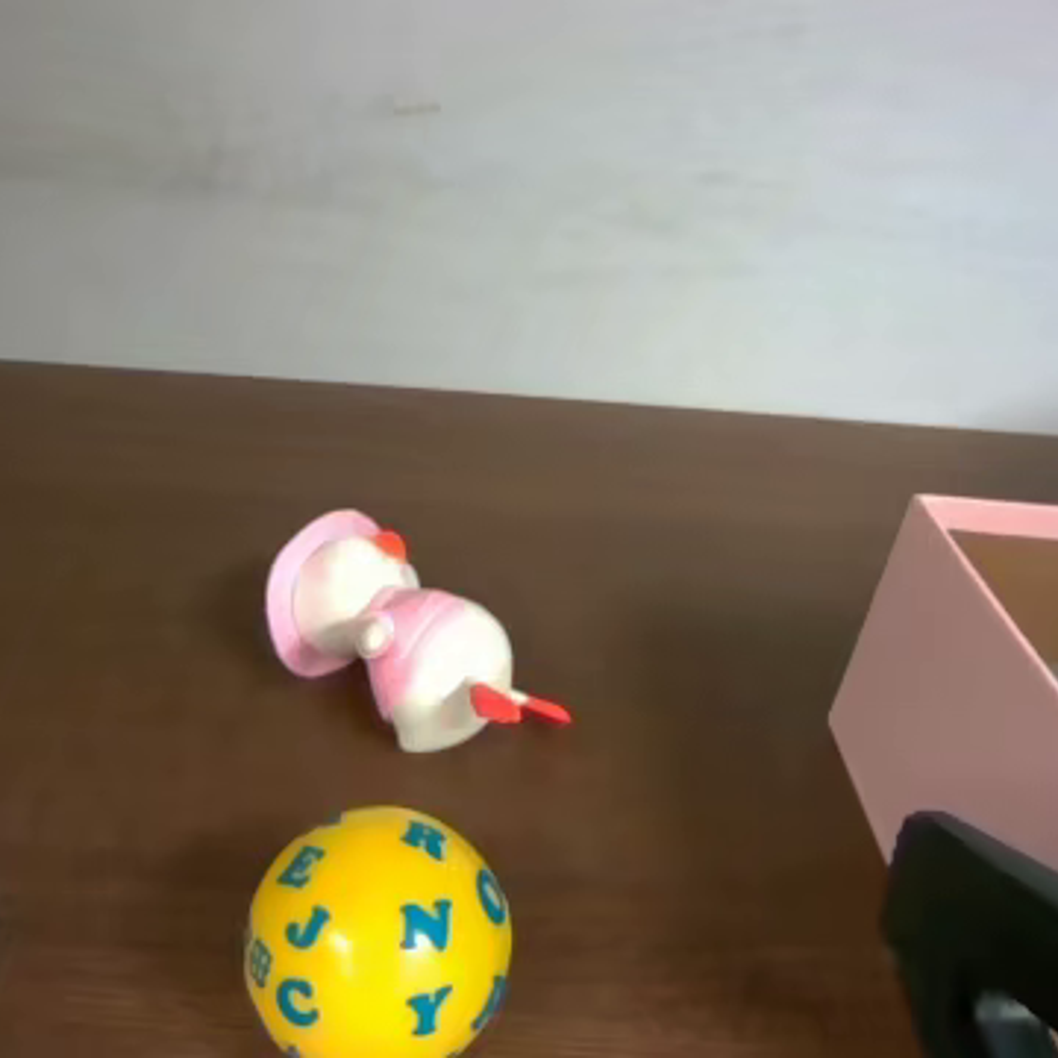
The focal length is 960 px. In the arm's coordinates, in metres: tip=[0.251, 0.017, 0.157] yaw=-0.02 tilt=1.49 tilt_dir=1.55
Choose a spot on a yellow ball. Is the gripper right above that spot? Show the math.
Yellow ball: pixel (377, 930)
Spot straight below the gripper: below the picture
Error right in the picture: about -0.007 m
Error up in the picture: about 0.079 m
Picture right, in the arm's axes = (cos(yaw), sin(yaw)) = (cos(-0.02), sin(-0.02)) = (1.000, -0.020)
Picture up, in the arm's axes = (-sin(yaw), cos(yaw)) = (0.020, 1.000)
Move = error right * picture right + error up * picture up = -0.007 * (1.000, -0.020) + 0.079 * (0.020, 1.000) = (-0.005, 0.079) m
Target = tip + move = (0.251, 0.017) + (-0.005, 0.079) = (0.246, 0.096) m
Length of the move = sqrt((-0.005)^2 + 0.079^2) = 0.079 m
Lined up (within 0.02 m)? 0.079 >= 0.02, so no
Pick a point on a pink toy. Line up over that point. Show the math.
Pink toy: pixel (354, 606)
Spot straight below the gripper: below the picture
Error right in the picture: about -0.023 m
Error up in the picture: about 0.222 m
Picture right, in the arm's axes = (cos(yaw), sin(yaw)) = (cos(-0.02), sin(-0.02)) = (1.000, -0.020)
Picture up, in the arm's axes = (-sin(yaw), cos(yaw)) = (0.020, 1.000)
Move = error right * picture right + error up * picture up = -0.023 * (1.000, -0.020) + 0.222 * (0.020, 1.000) = (-0.019, 0.222) m
Target = tip + move = (0.251, 0.017) + (-0.019, 0.222) = (0.232, 0.239) m
Length of the move = sqrt((-0.019)^2 + 0.222^2) = 0.223 m
Lined up before the move (within 0.02 m)? 0.223 >= 0.02, so no
